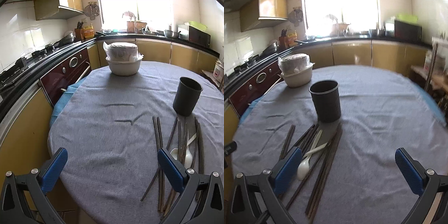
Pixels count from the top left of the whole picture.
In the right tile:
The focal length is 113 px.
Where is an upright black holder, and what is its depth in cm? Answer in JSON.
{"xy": [327, 102], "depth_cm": 28.5}
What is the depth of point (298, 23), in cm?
116.6
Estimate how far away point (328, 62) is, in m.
1.15
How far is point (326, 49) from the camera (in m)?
1.05
